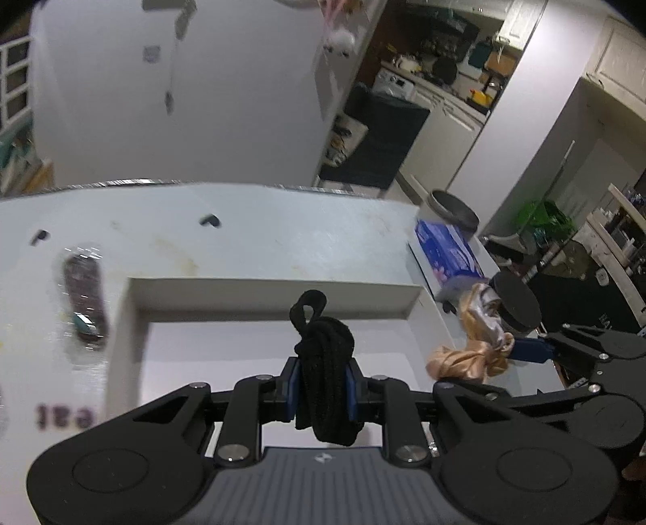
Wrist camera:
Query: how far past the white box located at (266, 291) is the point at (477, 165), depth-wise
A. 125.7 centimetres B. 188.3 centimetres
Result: A
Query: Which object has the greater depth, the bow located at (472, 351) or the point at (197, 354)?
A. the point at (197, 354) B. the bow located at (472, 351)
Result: A
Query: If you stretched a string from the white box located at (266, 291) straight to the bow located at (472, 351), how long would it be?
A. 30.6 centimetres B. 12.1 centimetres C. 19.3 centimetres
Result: C
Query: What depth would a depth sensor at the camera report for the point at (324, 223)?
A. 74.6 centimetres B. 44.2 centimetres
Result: B
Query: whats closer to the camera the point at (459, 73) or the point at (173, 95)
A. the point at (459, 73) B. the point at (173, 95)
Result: B
